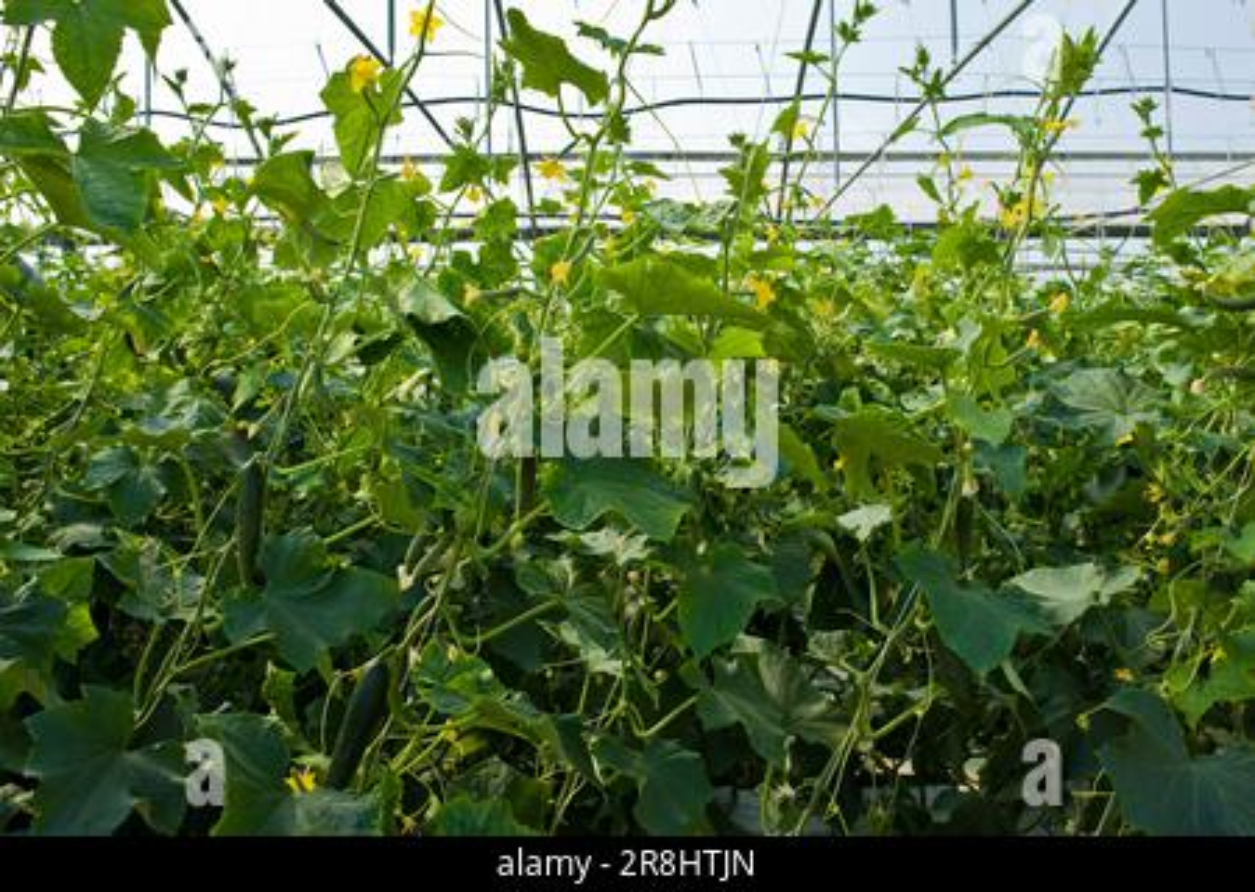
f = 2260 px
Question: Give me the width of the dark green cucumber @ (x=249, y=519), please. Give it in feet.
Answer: 0.1 feet

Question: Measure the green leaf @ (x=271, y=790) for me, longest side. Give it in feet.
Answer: 0.7 feet

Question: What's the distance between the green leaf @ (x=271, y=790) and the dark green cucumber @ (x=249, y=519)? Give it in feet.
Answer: 1.1 feet

